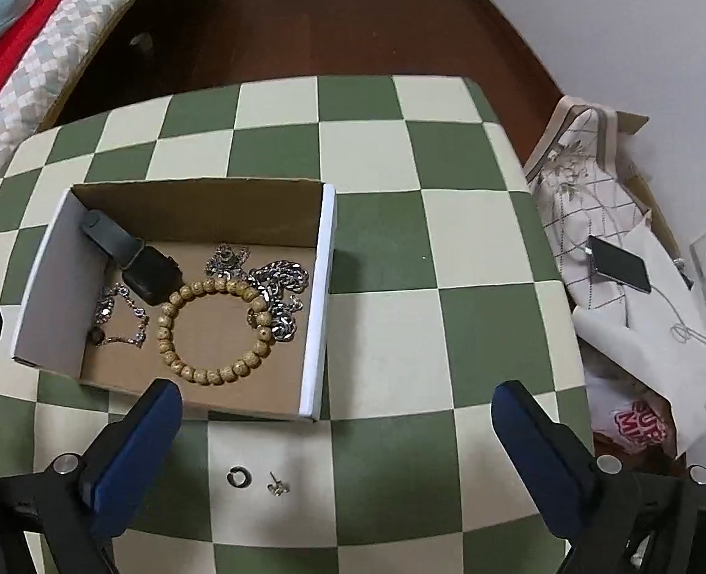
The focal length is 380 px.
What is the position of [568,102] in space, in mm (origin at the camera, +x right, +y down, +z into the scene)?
(372, -309, 512)

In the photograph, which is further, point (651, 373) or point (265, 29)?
point (265, 29)

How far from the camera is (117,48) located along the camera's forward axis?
3.474ft

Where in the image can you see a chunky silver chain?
(280,282)

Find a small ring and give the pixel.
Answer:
(238, 477)

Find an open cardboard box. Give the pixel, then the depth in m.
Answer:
(317, 300), 0.164 m

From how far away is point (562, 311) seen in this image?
240 mm

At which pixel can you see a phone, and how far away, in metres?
[619,263], 0.520 metres

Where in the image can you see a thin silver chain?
(117,307)

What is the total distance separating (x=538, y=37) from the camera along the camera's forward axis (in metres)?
0.908

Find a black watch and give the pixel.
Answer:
(147, 270)

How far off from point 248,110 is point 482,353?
0.906 feet

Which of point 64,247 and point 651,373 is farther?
point 651,373

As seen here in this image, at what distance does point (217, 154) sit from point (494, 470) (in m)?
0.307

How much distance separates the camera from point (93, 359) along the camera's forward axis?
0.213m

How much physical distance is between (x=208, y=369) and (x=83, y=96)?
1327mm

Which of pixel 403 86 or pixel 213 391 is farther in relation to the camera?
pixel 403 86

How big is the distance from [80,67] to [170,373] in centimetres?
61.4

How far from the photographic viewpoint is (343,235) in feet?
0.840

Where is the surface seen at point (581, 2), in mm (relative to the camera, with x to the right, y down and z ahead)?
(623, -743, 647)

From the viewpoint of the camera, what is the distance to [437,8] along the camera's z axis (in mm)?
1178

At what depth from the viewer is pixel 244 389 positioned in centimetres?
21.3

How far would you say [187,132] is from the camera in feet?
0.960
